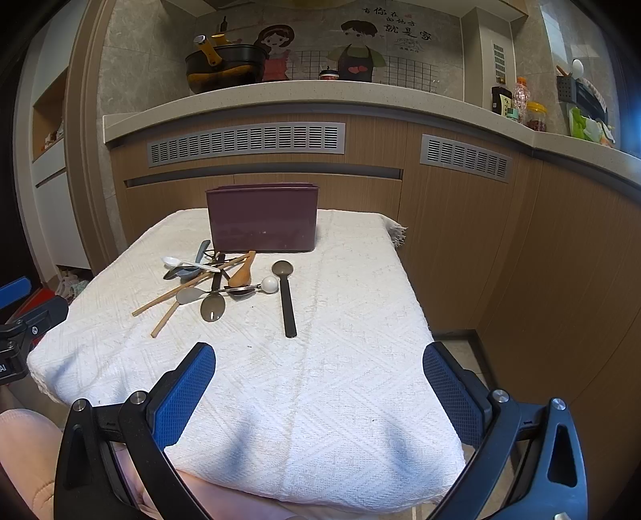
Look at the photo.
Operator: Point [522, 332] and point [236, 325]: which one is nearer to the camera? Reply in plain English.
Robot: Point [236, 325] is nearer.
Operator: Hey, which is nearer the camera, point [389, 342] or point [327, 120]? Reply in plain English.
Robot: Point [389, 342] is closer.
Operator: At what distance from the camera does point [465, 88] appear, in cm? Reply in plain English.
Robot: About 78.3cm.
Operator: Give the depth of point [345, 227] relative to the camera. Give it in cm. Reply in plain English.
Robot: Roughly 52.7cm.
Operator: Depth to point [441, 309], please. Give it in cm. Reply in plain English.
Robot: 77.8cm, roughly.
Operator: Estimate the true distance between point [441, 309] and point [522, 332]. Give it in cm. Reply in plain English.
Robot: 30.6cm
